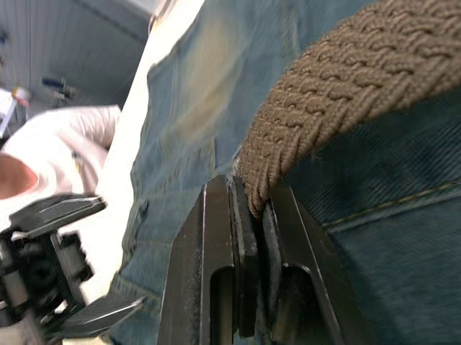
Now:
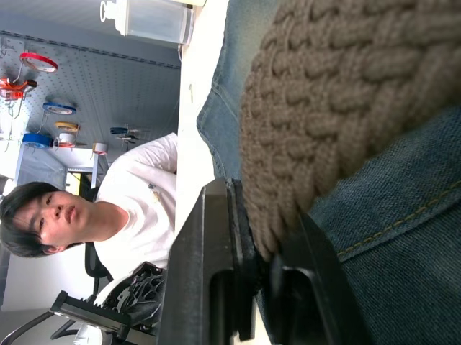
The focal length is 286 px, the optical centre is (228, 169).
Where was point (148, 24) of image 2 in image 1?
out of view
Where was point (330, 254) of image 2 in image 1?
on the gripper
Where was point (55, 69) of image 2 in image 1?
out of view
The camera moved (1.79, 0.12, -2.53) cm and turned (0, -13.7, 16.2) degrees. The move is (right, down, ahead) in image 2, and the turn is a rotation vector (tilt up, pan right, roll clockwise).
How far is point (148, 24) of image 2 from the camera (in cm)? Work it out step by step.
Same point in image 1: out of view, so can't triangulate
Depth ≈ 55.7 cm
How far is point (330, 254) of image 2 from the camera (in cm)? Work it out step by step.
Same point in image 1: it moves with the camera, so can't triangulate
Depth ≈ 6.2 cm
